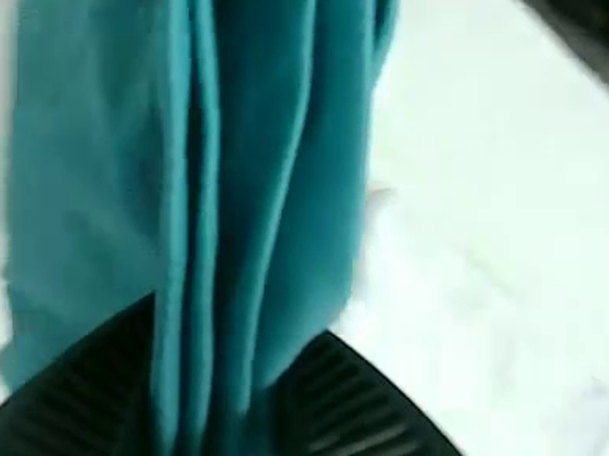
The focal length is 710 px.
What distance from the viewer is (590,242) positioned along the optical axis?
399 millimetres

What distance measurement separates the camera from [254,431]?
114mm

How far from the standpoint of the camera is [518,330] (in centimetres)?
37.5

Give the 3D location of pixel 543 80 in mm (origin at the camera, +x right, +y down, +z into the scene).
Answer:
(131, -81, 398)

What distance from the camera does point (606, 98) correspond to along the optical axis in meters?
0.41

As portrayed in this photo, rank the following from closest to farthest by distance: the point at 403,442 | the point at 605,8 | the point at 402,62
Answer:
the point at 403,442, the point at 402,62, the point at 605,8

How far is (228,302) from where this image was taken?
0.11 metres

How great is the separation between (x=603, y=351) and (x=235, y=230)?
33.6 cm

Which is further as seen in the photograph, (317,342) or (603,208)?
(603,208)

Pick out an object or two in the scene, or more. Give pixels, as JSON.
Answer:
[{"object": "teal shirt", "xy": [206, 145]}]

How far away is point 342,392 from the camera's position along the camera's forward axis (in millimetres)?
105

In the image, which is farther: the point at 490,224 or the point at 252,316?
the point at 490,224

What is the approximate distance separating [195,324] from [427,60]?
29.7 cm

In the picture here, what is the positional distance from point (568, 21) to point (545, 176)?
3.495 ft

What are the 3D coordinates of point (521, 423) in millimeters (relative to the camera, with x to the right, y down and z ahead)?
(108, 98, 368)

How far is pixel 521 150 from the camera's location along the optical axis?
389mm

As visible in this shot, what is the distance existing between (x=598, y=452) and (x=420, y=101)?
205 mm

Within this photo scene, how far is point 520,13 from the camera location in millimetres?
397
